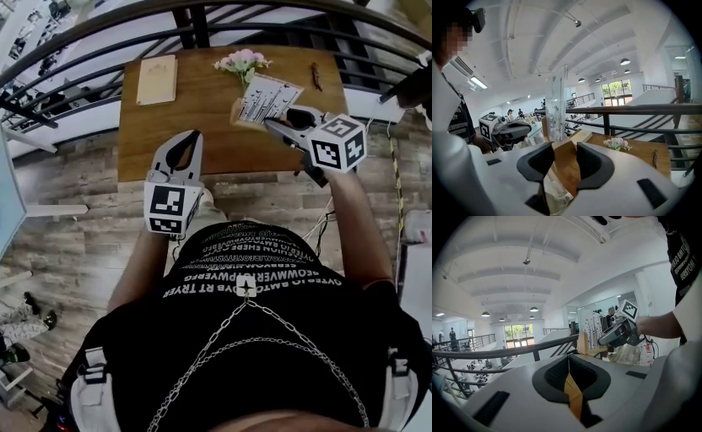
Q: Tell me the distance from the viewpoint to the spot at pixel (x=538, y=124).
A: 5 feet.
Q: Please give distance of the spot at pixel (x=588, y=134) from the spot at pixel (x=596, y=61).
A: 18 feet.
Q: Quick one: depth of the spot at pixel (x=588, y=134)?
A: 2 feet.
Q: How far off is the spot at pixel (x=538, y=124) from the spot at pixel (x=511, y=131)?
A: 5 feet.
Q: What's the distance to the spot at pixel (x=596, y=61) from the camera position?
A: 13 feet.
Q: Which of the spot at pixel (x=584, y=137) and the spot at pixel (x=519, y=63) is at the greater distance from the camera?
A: The spot at pixel (x=519, y=63).
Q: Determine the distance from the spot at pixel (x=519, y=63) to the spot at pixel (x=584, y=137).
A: 13 feet.
